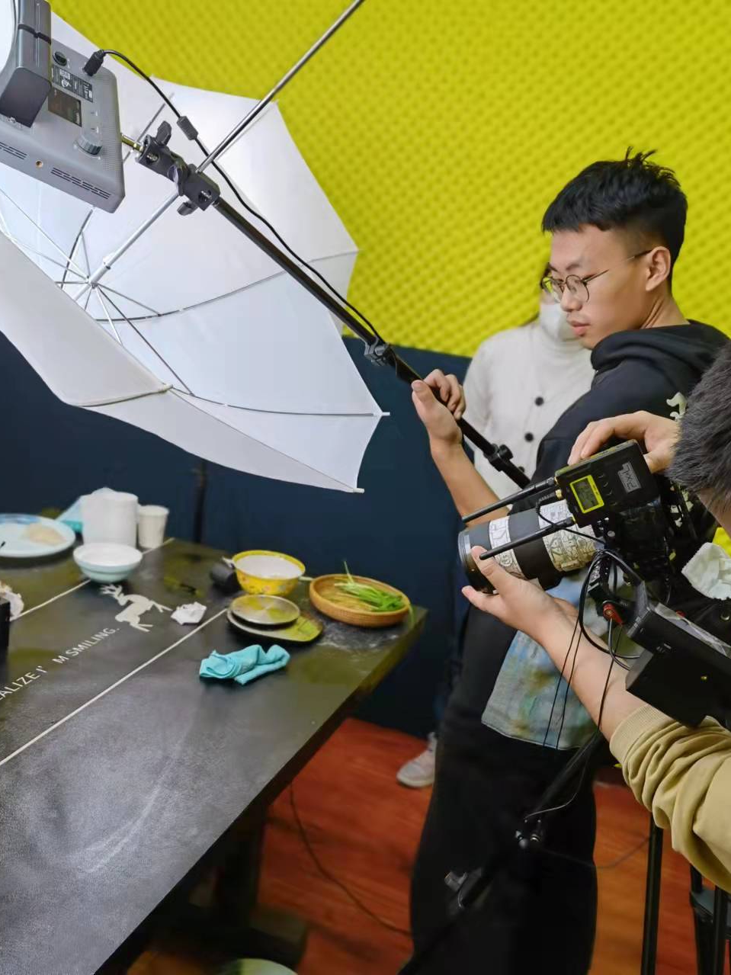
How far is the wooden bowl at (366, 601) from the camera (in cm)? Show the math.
Edge pixels: (308, 591), (410, 612)
True size ≈ 27.1 cm
Size in the image = √((410 - 308)² + (612 - 591)²) = 104 px
Focal length ≈ 890 px
Distance from the camera = focal length · true size / size in the image = 890 · 27.1 / 104 = 231.9 cm
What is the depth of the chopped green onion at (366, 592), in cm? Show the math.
Edge pixels: (344, 572), (408, 608)
True size ≈ 19.9 cm
Size in the image = √((408 - 344)² + (608 - 572)²) = 73 px
Distance from the camera = focal length · true size / size in the image = 890 · 19.9 / 73 = 242.6 cm
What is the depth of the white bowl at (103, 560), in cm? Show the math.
Edge pixels: (72, 558), (142, 558)
True size ≈ 18.3 cm
Size in the image = 142 - 72 = 70 px
Distance from the camera = focal length · true size / size in the image = 890 · 18.3 / 70 = 232.7 cm
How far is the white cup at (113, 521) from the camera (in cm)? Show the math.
Edge pixels: (108, 487), (108, 543)
True size ≈ 15.7 cm
Size in the image = 543 - 487 = 56 px
Distance from the camera = focal length · true size / size in the image = 890 · 15.7 / 56 = 249.5 cm
